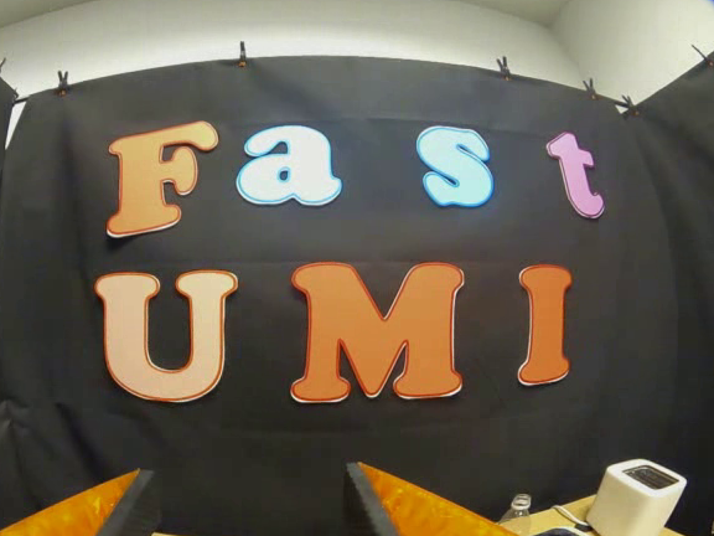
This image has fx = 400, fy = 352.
point (348,118) depth value:
87.2 centimetres
point (481,179) depth value:
86.8 centimetres
point (14,496) depth value:
44.7 centimetres
point (439,127) depth value:
89.6 centimetres
point (441,422) depth value:
73.1 centimetres
point (430,321) depth value:
76.9 centimetres
point (151,26) depth estimate:
106.6 centimetres
point (348,118) → point (14,496) length:
122.6 centimetres
